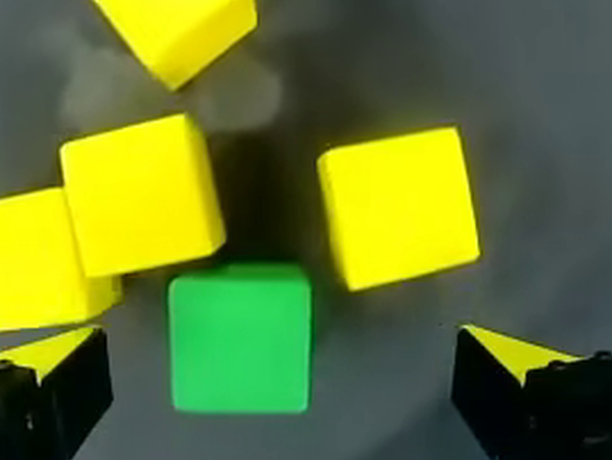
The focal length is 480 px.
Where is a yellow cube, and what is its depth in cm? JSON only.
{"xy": [142, 194], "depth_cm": 9.6}
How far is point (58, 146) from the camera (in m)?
0.12
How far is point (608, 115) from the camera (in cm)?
13.2
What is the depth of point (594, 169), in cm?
13.0
